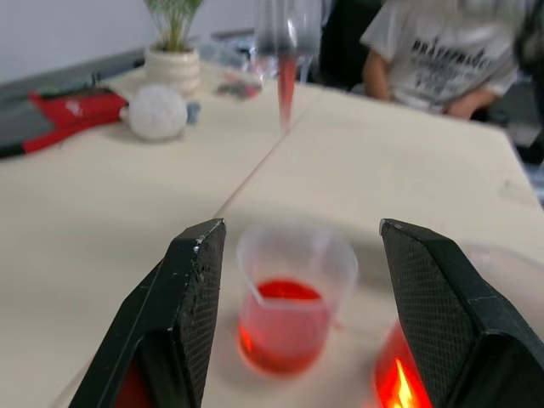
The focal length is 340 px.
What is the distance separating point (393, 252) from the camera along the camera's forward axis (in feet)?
0.313

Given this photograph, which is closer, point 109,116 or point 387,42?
point 109,116

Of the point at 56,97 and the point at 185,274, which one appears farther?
the point at 56,97

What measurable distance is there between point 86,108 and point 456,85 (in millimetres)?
1087

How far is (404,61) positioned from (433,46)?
92mm

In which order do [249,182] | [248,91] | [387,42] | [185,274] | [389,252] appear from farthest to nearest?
1. [387,42]
2. [248,91]
3. [249,182]
4. [389,252]
5. [185,274]

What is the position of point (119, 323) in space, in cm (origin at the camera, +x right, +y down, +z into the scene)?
(-2.8, 2.1, 6.2)

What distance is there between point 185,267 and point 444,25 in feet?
4.018

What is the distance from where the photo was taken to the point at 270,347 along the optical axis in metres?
0.221

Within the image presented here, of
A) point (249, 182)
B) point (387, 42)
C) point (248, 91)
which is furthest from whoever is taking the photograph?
point (387, 42)

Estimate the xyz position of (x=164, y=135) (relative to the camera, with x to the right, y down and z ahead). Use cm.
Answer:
(-14.6, -9.9, 45.9)

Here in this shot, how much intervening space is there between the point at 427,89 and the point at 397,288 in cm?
119.4

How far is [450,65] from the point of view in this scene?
105.5cm

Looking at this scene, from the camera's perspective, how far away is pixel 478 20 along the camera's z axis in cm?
98.4

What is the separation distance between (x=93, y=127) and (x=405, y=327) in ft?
1.671

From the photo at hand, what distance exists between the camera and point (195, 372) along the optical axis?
0.068 metres

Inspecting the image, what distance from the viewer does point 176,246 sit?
0.076 m

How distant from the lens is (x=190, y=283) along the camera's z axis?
67mm

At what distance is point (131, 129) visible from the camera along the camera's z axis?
1.604 ft

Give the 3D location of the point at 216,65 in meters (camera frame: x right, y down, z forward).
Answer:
(-0.111, -0.288, 0.674)

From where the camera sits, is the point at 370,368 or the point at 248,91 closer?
the point at 370,368

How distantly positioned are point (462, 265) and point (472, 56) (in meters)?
1.225

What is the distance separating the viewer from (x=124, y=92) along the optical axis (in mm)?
588
